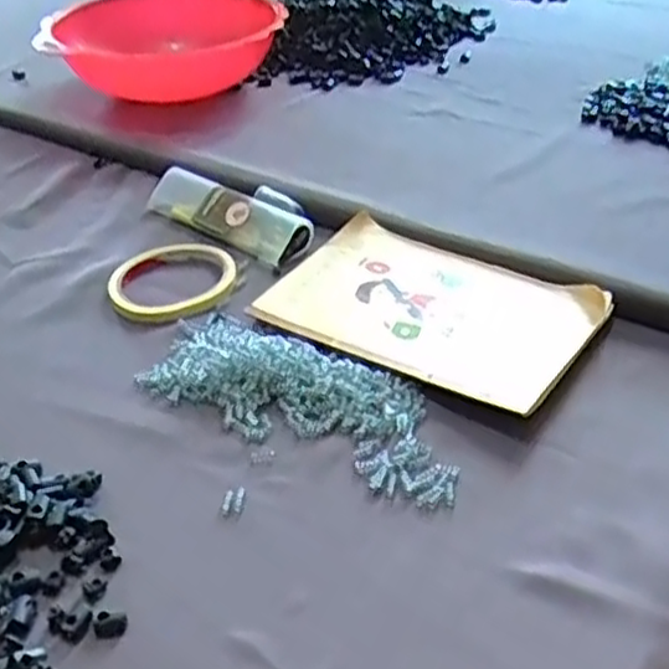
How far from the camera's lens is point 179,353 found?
0.552m

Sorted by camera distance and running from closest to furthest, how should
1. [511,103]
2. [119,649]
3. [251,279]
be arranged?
1. [119,649]
2. [251,279]
3. [511,103]

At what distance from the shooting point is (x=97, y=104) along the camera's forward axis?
89.5 cm

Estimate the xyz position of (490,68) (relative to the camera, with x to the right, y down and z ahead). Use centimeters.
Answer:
(18.4, -31.3, 98.9)

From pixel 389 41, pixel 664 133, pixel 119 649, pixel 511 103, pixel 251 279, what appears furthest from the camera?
pixel 389 41

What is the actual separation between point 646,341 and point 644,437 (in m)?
0.096

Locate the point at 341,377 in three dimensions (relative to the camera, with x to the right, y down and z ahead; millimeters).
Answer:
(5, 26, 515)

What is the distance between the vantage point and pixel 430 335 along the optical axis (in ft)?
1.810

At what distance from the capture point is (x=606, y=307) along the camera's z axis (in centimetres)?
56.7

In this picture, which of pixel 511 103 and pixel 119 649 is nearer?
pixel 119 649

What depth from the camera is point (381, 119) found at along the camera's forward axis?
0.857 metres

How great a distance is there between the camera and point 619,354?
554 mm

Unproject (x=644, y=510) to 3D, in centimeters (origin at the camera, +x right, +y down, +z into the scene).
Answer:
(16.4, 9.3, 44.6)

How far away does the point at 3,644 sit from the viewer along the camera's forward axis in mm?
376

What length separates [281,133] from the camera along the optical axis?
2.841 ft

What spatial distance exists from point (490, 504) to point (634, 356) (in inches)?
6.72

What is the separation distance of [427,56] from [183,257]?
490mm

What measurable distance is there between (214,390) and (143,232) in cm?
24.2

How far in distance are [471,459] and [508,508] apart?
0.129 feet

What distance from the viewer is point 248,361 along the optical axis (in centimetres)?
52.2

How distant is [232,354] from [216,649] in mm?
197

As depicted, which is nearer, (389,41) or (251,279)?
(251,279)
